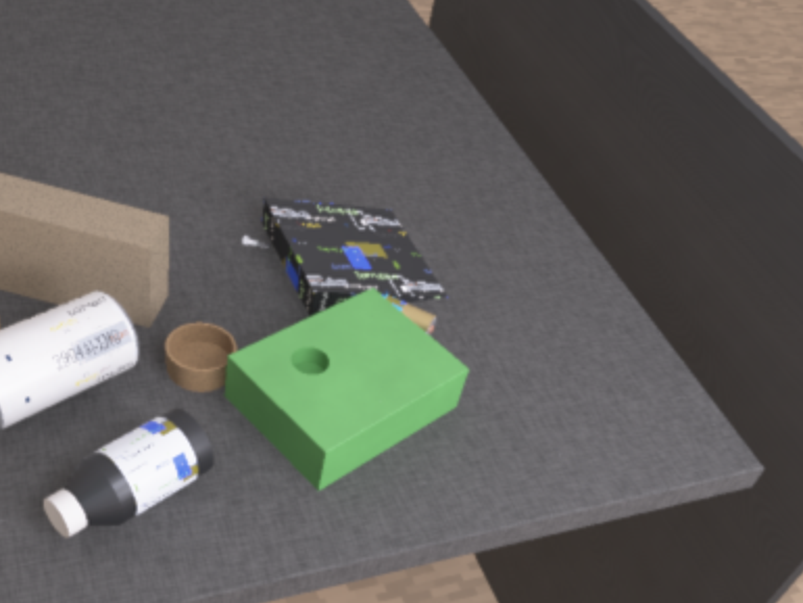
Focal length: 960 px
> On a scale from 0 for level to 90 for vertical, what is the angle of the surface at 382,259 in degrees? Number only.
12
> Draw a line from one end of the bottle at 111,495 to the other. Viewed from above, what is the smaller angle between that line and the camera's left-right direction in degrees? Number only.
47
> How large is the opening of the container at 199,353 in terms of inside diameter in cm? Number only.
5
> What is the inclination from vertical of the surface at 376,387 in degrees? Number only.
90
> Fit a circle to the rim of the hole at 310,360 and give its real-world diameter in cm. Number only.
3
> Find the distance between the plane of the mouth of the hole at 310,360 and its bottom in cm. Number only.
2
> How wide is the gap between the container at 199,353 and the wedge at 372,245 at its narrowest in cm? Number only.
9
